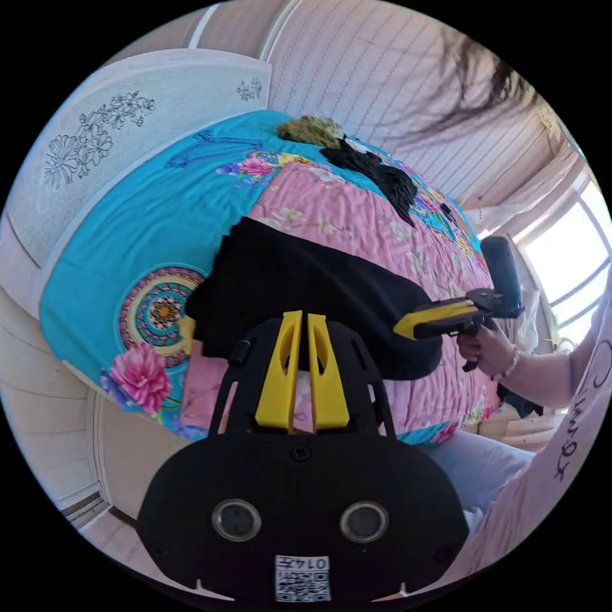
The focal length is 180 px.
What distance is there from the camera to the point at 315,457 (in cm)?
4.5

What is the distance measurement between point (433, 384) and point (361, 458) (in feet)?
1.737

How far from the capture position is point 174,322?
0.929 ft

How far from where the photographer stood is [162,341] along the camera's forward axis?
0.265 meters

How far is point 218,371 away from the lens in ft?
0.921

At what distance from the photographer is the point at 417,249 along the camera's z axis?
633 millimetres

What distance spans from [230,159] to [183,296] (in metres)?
0.614

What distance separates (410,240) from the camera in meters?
0.640

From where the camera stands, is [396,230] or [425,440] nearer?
[425,440]

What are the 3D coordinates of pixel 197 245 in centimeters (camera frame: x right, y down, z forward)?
(-25.8, -15.4, 35.7)

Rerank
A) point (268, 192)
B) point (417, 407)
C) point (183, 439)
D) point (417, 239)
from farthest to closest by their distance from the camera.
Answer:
point (417, 239) → point (268, 192) → point (417, 407) → point (183, 439)

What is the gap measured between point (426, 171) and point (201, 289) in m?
2.375

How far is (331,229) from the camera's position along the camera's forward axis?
1.627 ft

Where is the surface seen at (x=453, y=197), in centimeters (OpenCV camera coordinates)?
(175.4, -138.9, 147.6)

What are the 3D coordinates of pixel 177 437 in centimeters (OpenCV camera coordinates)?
(-24.9, 23.6, 23.7)

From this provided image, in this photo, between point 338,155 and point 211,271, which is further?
point 338,155

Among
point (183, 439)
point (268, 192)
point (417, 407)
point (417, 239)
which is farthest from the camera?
point (417, 239)

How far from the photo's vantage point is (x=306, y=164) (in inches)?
24.89

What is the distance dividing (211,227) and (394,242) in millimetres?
592

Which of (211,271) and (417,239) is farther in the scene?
(417,239)

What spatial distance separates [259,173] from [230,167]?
111mm

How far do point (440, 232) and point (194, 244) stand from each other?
1238mm

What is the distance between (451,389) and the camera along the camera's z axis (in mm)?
432
